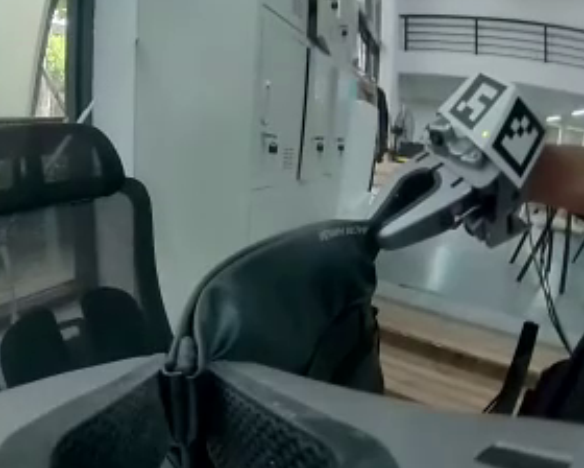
Does the spot at pixel (76, 72) lie farther from the camera than the spot at pixel (378, 53)? No.
What's the camera's distance to the spot at pixel (46, 230)? (Unit: centimeters) Roughly 48.4 centimeters.
What's the distance to the spot at pixel (409, 285) from the camera position? (Unit: centimeters) Roughly 223.0 centimeters.
